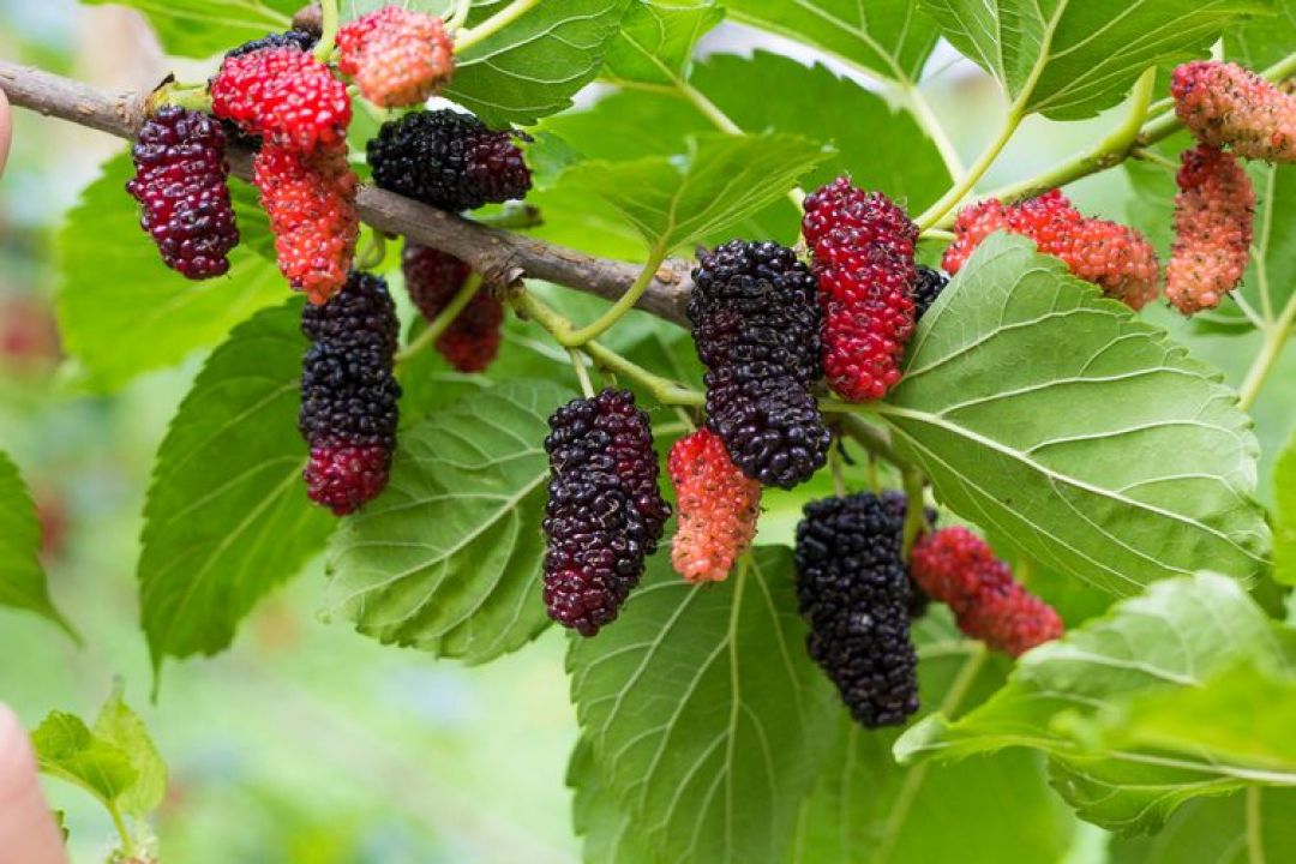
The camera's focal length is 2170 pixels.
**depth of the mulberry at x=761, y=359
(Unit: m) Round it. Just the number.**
0.24

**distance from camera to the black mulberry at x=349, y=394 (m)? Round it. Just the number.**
0.28

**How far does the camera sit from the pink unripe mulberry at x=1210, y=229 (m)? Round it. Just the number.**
0.26

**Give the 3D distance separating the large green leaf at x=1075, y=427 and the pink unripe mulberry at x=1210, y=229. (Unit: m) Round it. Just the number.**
0.03

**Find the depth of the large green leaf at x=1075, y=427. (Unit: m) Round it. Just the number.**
0.25

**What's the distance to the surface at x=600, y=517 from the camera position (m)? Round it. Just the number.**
0.24

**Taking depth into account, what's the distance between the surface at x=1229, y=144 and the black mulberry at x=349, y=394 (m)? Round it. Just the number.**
0.11

